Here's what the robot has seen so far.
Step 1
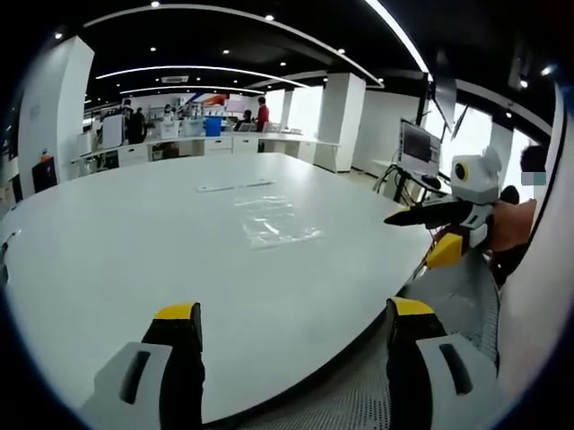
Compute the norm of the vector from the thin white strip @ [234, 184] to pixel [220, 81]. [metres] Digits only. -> 7.39
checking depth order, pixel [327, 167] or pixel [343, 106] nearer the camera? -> pixel [343, 106]
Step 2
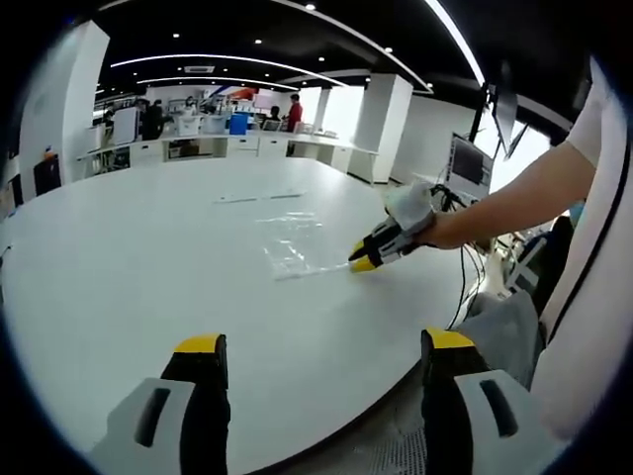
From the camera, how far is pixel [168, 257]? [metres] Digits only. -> 0.31
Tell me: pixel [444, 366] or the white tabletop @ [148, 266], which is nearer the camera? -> pixel [444, 366]
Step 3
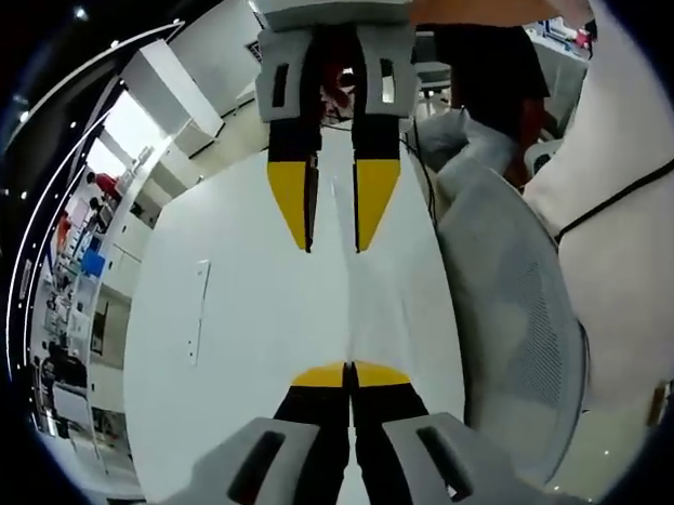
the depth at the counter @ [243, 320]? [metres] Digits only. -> 0.45
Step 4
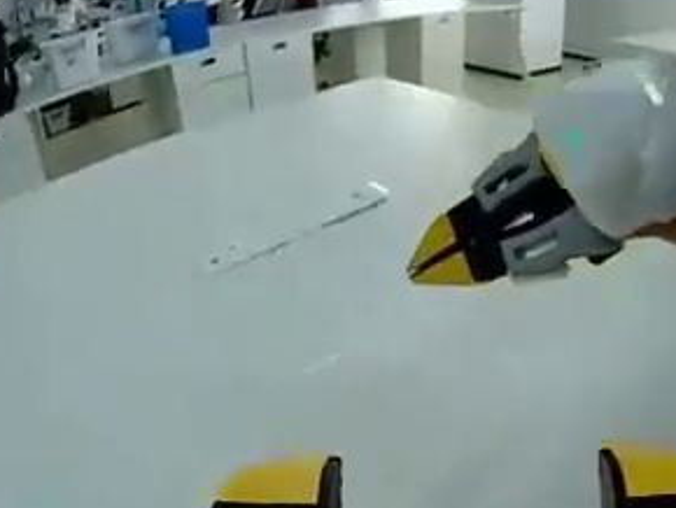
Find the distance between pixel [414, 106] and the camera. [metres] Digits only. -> 1.09
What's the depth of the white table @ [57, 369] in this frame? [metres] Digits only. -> 0.49
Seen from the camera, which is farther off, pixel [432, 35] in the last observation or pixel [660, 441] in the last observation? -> pixel [432, 35] in the last observation
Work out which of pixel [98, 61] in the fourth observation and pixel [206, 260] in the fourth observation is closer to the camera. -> pixel [206, 260] in the fourth observation
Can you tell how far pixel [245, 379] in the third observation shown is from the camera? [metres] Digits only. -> 0.39
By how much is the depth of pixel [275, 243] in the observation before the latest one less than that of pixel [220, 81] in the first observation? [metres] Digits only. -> 4.99
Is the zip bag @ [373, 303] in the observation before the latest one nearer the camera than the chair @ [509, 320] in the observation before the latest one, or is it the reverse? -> chair
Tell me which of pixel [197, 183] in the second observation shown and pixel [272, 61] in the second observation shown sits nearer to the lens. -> pixel [197, 183] in the second observation shown
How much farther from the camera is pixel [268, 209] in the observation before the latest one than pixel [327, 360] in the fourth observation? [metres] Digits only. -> 0.13
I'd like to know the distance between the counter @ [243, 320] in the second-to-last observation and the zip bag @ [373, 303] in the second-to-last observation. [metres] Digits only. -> 0.28
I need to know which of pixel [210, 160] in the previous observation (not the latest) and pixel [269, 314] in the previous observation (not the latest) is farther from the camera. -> pixel [210, 160] in the previous observation (not the latest)
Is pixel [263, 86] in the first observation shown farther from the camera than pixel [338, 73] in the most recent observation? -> yep
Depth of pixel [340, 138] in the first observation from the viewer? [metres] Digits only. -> 4.05
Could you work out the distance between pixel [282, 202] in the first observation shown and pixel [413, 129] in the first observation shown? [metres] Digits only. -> 0.76
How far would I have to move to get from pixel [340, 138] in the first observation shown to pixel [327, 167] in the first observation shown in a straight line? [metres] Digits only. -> 0.77
